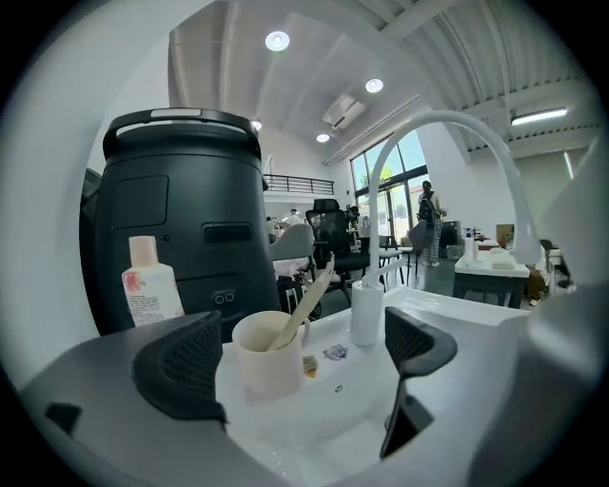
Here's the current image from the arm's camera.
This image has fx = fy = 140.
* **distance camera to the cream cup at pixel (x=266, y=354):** 128 millimetres.
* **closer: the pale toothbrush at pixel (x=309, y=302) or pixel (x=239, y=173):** The pale toothbrush at pixel (x=309, y=302).
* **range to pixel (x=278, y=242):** 1043 millimetres.
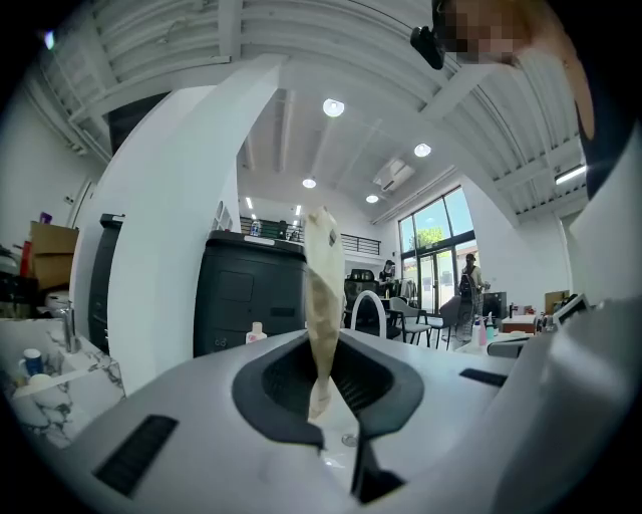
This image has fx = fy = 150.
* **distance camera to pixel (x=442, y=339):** 2152 millimetres.
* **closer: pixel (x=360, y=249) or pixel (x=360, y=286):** Pixel (x=360, y=286).
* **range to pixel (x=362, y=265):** 6442 millimetres.
